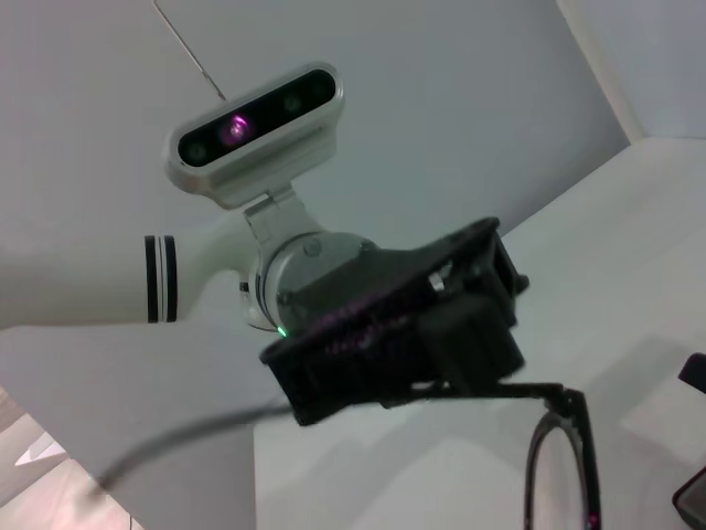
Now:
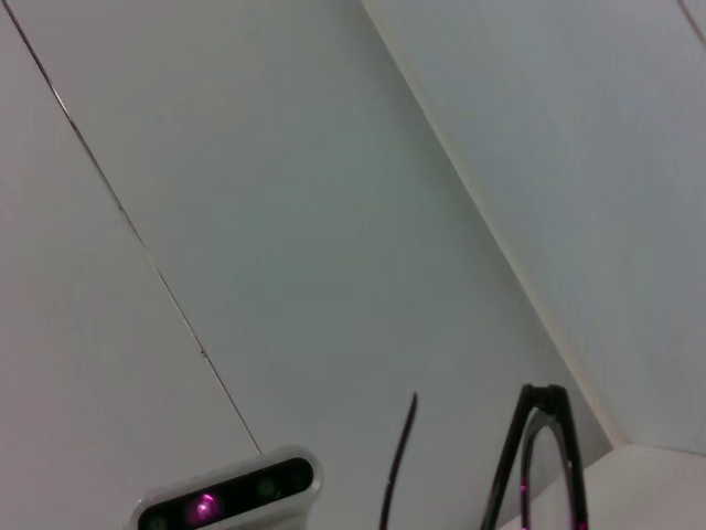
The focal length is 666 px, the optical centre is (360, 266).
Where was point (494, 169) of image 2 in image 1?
out of view
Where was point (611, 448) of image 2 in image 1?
[628, 143]
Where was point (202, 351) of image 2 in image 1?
[207, 73]
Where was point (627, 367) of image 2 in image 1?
[649, 53]
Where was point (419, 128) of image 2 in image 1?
out of view
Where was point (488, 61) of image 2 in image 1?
out of view
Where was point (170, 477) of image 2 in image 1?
[198, 199]
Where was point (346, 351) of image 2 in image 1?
[356, 63]
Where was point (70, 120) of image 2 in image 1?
out of view
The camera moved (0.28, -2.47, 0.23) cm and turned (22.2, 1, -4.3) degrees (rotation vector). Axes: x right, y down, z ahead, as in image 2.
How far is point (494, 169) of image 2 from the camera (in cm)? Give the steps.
Same point in image 1: out of view, so can't triangulate
Depth by eye ≈ 69.5 cm
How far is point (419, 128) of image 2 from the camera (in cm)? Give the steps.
Same point in image 1: out of view, so can't triangulate
Depth by eye ≈ 76.2 cm
